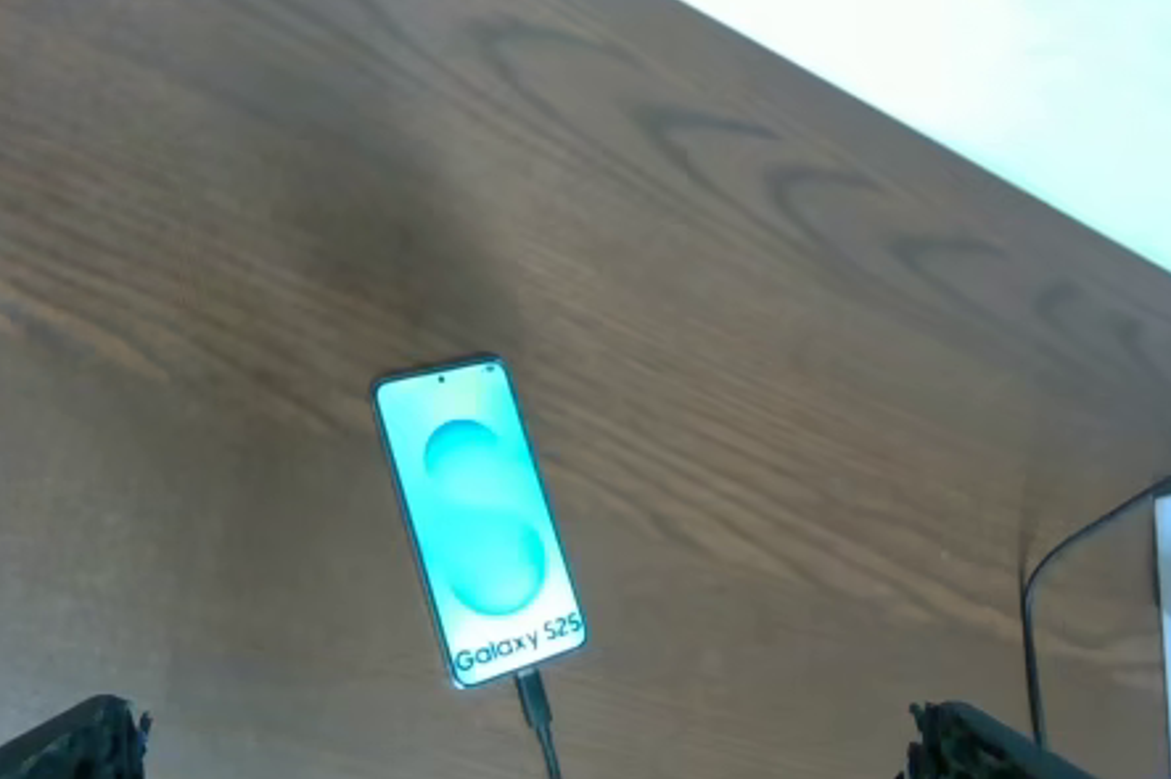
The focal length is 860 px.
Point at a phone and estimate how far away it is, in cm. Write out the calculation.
Pixel: (450, 421)
Endpoints: (431, 368), (522, 666)
Size in pixels = sqrt((522 - 431)^2 + (666 - 368)^2) = 312 px
Real size ≈ 14.5 cm
Distance from the camera = focal length * real size / size in pixels = 860 * 14.5 / 312 = 40.0 cm
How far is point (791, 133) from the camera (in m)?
0.561
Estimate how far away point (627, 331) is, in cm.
47.0
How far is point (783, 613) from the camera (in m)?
0.465
